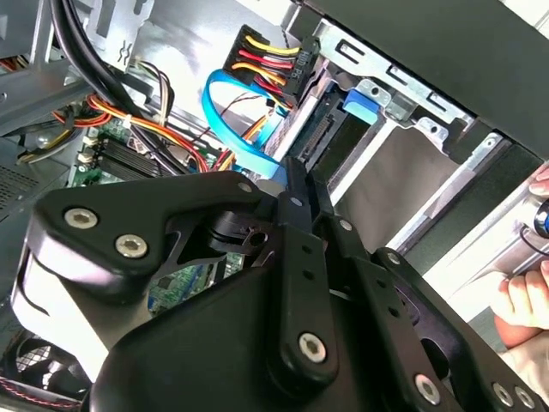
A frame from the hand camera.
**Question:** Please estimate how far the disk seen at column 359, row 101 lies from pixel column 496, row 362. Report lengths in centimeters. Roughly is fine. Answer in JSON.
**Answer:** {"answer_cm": 11}

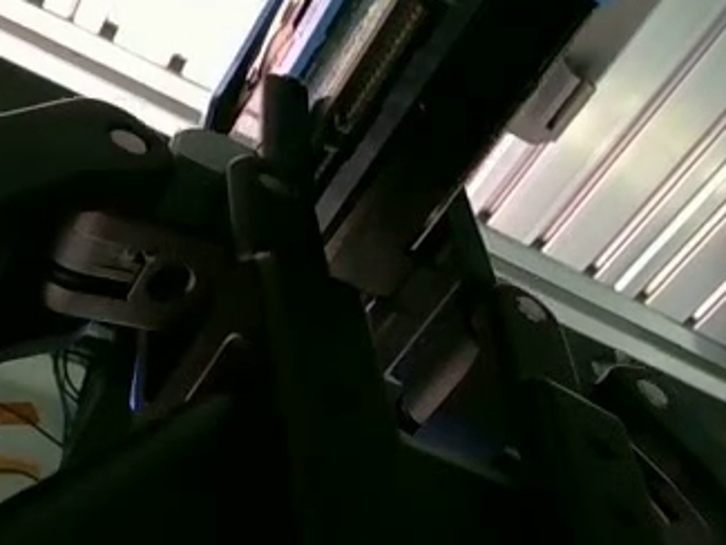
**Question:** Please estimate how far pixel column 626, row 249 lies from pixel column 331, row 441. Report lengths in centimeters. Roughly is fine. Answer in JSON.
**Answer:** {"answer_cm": 49}

